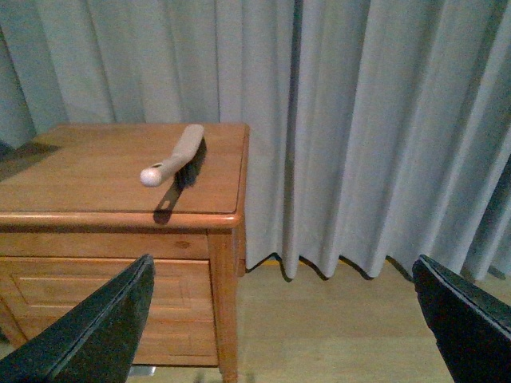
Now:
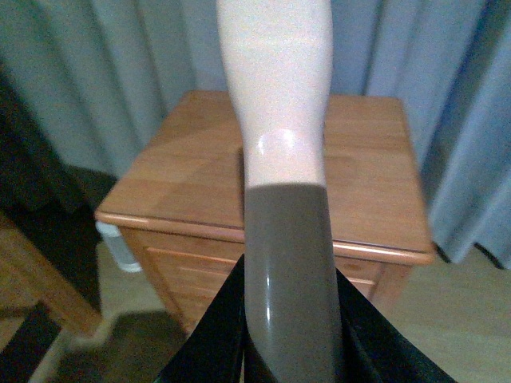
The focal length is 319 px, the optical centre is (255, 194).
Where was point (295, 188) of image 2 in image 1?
moved
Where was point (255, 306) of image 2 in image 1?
moved
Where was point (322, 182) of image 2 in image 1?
moved
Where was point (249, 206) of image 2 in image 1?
moved
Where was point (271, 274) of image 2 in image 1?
moved
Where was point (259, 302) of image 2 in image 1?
moved
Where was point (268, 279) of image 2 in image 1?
moved
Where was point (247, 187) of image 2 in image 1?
moved
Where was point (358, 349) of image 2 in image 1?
on the gripper
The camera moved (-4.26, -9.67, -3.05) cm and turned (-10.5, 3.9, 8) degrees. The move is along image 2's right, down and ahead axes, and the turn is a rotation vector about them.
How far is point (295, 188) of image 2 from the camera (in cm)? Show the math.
In image 1: it moved, so can't triangulate
Estimated depth ≈ 8.4 cm
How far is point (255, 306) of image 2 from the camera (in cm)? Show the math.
In image 1: it moved, so can't triangulate
Estimated depth ≈ 7.2 cm
